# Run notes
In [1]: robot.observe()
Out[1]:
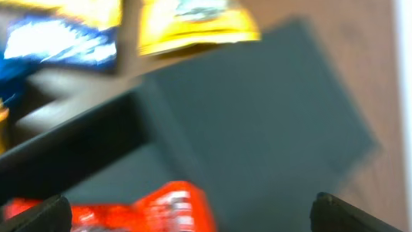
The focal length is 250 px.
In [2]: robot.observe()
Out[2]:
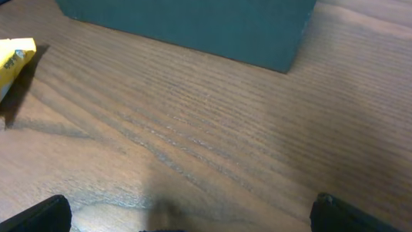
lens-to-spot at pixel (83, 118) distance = 17 cm
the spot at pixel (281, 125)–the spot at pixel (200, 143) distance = 6 cm
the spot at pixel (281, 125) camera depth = 17 cm
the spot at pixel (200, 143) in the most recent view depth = 16 cm
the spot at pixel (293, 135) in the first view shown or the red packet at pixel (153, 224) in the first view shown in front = The red packet at pixel (153, 224) in the first view shown
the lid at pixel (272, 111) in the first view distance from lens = 29 cm
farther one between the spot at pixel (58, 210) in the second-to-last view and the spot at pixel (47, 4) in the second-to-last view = The spot at pixel (47, 4) in the second-to-last view
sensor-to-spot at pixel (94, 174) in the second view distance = 15 cm
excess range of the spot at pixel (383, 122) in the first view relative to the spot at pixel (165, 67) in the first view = 9 cm
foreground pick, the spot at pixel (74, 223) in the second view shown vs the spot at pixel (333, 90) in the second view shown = The spot at pixel (74, 223) in the second view shown
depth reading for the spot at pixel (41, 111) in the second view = 17 cm
